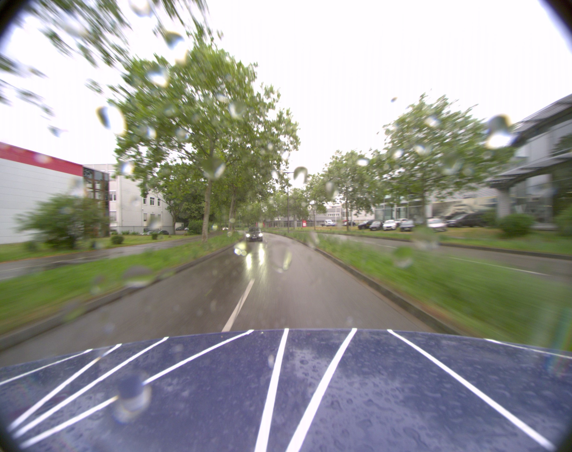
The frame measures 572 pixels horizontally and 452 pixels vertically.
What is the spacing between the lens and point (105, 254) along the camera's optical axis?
1237 cm

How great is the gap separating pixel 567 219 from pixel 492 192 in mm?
20246

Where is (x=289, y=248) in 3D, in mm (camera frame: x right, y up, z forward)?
(164, -1490, 14777)

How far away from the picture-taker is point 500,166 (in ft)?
45.9

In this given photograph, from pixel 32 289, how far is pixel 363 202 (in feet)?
103

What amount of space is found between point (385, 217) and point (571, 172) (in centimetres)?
2664

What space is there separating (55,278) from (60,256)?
6.83m

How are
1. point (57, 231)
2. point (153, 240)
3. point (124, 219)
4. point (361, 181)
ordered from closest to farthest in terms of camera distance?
point (57, 231) < point (153, 240) < point (361, 181) < point (124, 219)

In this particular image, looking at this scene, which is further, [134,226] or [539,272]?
[134,226]

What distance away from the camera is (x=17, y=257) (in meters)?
10.2

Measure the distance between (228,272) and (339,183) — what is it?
2279 centimetres

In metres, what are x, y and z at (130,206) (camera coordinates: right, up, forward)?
(-32.26, 4.44, 41.26)

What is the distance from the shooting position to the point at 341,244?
1093cm

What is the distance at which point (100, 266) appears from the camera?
801cm

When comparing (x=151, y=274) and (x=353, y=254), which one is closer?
(x=151, y=274)

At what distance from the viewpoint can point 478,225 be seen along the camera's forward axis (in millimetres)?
25305

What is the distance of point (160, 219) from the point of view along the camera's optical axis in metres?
50.6

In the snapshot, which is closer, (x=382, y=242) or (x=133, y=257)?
(x=133, y=257)

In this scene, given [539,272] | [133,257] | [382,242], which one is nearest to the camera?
[539,272]

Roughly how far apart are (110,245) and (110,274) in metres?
13.7

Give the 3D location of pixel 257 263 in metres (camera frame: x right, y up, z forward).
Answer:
(-1.33, -1.58, 9.06)

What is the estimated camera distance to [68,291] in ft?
16.6

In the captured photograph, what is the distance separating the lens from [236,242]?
817 inches
